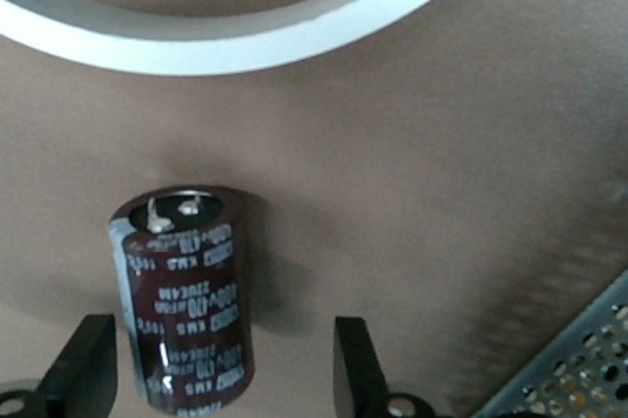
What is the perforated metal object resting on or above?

The brown surface

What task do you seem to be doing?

Probably picking up the capacitor

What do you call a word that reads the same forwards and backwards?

A palindrome

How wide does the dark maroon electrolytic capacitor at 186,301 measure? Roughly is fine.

about 0.03m

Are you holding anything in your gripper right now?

No, the gripper is open and not holding anything.

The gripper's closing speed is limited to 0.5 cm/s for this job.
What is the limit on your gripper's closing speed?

0.5 cm/s

